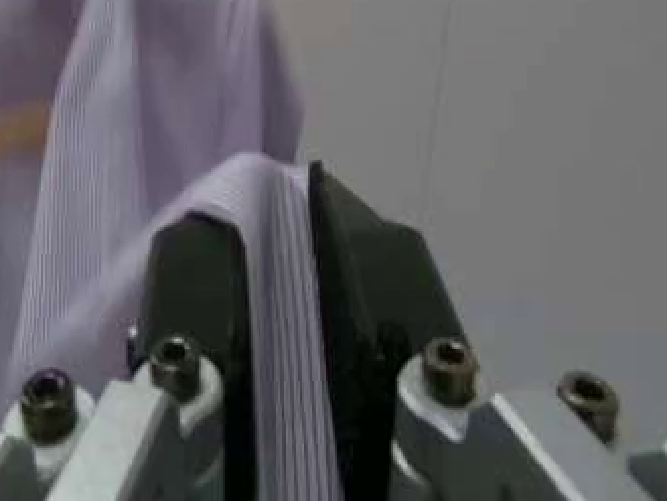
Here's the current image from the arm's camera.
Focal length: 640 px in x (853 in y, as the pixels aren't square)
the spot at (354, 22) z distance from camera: 0.721 m
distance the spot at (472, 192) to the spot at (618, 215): 0.123 m
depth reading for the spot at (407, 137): 0.678 m
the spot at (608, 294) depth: 0.582 m
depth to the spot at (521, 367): 0.606 m
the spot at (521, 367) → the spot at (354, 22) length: 0.324 m
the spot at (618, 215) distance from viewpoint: 0.584 m
